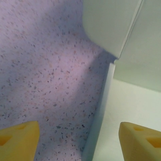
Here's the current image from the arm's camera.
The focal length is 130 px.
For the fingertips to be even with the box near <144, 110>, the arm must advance 5 cm.
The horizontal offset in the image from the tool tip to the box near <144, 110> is 7 cm right.
